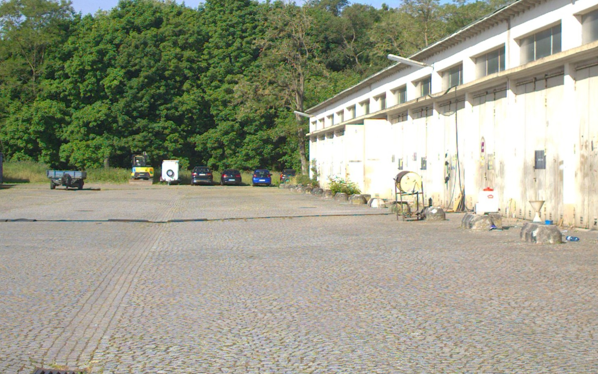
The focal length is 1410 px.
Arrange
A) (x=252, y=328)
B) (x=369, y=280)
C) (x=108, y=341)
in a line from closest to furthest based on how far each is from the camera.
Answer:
(x=108, y=341) < (x=252, y=328) < (x=369, y=280)

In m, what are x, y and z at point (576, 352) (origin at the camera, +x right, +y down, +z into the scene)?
(2.20, 1.31, 11.25)

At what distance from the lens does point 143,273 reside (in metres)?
20.5

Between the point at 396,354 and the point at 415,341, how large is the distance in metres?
0.97

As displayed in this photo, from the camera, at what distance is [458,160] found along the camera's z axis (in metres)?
49.0

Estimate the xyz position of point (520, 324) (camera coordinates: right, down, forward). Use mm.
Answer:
(2062, 1275, 13137)

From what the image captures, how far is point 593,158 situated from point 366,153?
39.1m

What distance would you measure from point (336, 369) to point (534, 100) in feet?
90.6

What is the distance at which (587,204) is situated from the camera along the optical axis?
32.0 metres

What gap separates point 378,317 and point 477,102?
30.8 metres

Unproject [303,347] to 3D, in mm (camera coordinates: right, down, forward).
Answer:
(35, 1356, 11936)

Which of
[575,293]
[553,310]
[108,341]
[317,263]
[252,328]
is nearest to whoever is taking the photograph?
[108,341]

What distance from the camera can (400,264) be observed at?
2107 cm

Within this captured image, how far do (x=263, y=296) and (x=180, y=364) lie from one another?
5.41 m

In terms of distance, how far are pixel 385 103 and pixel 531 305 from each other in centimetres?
5294

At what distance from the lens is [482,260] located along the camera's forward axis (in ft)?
70.7

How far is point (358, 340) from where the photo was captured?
40.5 feet

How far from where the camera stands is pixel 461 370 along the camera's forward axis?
10.4 m

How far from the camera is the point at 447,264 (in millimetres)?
21044

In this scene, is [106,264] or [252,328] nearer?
[252,328]

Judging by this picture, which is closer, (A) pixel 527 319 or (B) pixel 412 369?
(B) pixel 412 369

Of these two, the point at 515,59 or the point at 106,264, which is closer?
the point at 106,264

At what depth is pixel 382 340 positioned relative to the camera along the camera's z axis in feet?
40.4
